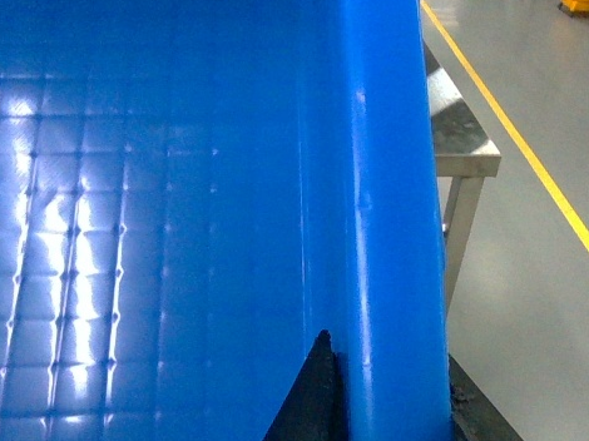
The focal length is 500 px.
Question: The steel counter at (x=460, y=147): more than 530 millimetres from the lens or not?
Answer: yes

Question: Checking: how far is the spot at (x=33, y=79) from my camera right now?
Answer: 268 millimetres

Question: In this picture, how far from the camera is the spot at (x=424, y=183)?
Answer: 83 millimetres

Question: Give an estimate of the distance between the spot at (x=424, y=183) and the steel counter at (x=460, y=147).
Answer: 752 millimetres

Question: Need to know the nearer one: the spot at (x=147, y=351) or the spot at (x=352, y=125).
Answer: the spot at (x=352, y=125)

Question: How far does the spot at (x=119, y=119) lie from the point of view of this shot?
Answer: 261 millimetres

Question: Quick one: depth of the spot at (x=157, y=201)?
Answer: 250 millimetres

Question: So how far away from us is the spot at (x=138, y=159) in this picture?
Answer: 256 millimetres

